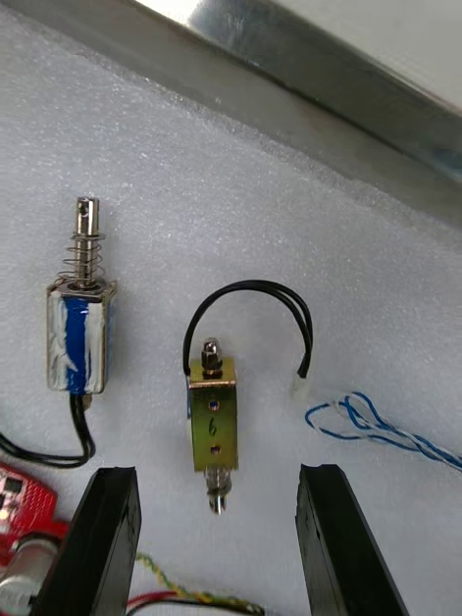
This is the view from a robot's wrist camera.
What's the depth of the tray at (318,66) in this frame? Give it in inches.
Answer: The tray at (318,66) sits about 2.8in away.
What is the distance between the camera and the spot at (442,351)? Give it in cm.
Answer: Estimated at 12.6cm.
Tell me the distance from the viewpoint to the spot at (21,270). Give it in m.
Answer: That's 0.108m.
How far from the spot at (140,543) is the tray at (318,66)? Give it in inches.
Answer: Looks like 6.4in.
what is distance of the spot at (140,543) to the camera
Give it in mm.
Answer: Somewhere near 147mm.
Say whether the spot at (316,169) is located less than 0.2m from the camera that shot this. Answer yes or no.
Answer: yes
